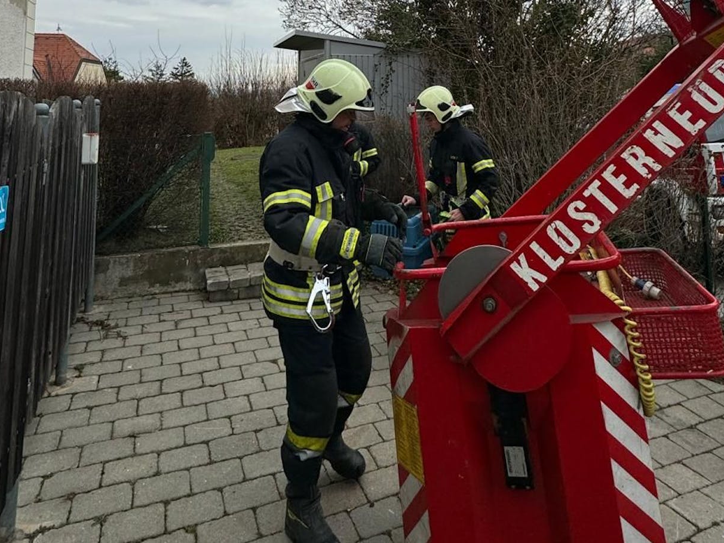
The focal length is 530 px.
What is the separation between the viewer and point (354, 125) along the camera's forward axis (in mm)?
3476

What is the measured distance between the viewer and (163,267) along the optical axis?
20.4 ft

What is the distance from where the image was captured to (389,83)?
35.0 feet

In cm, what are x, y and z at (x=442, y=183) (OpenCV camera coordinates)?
(75, -81, 488)

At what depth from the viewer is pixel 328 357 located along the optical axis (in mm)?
2361

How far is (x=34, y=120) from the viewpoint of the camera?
255 centimetres

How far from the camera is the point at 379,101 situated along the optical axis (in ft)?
34.6

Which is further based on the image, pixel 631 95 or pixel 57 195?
pixel 57 195

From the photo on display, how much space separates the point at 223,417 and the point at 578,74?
5.52m

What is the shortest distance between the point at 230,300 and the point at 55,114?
9.60 feet

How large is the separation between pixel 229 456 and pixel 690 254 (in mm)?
4278

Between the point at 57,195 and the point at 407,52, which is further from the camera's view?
the point at 407,52

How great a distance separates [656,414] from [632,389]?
207 cm

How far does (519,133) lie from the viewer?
19.4 feet

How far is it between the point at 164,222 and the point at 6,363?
4882mm

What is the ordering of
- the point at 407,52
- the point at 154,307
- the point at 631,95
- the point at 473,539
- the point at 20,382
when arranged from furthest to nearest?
the point at 407,52 → the point at 154,307 → the point at 20,382 → the point at 631,95 → the point at 473,539

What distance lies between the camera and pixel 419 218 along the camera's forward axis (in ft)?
14.0

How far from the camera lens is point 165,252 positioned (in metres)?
6.22

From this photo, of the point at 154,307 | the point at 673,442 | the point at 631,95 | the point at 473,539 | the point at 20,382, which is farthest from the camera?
the point at 154,307

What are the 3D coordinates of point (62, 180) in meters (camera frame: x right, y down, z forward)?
(-2.01, -0.62, 3.73)

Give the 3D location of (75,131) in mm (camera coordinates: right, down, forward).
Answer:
(-2181, -1069, 4214)

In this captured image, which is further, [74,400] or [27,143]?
[74,400]

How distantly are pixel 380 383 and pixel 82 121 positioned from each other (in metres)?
3.26
